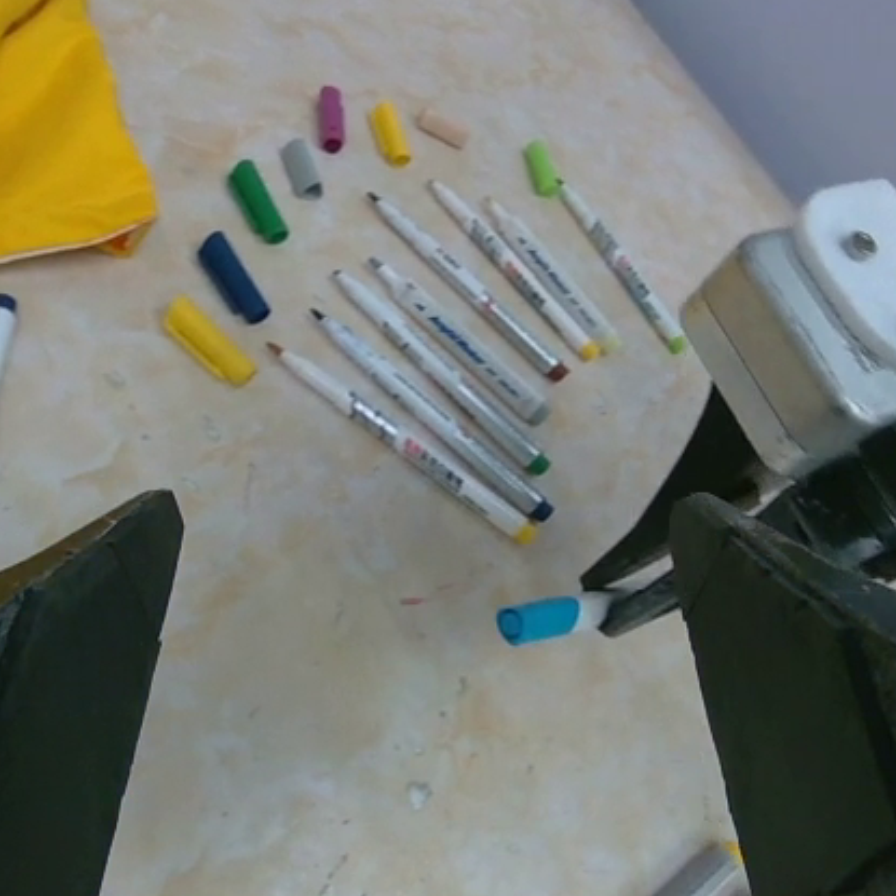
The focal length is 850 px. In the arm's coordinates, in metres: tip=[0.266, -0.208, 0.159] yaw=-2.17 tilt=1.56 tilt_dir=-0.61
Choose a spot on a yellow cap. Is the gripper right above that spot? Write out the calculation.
Yellow cap: at (186, 324)
Where the gripper would land: (200, 749)
Offset right in the picture ~ -0.036 m
Offset up in the picture ~ 0.149 m
Picture right, in the arm's axes = (cos(yaw), sin(yaw)) = (cos(-2.17), sin(-2.17)) = (-0.564, -0.826)
Picture up, in the arm's axes = (-sin(yaw), cos(yaw)) = (0.826, -0.564)
Move = offset right * picture right + offset up * picture up = -0.036 * (-0.564, -0.826) + 0.149 * (0.826, -0.564) = (0.143, -0.054) m
Goal = tip + move = (0.266, -0.208) + (0.143, -0.054) = (0.409, -0.262) m
Length of the move = sqrt(0.143**2 + (-0.054)**2) = 0.153 m
Lined up (within 0.02 m)? 0.153 >= 0.02, so no
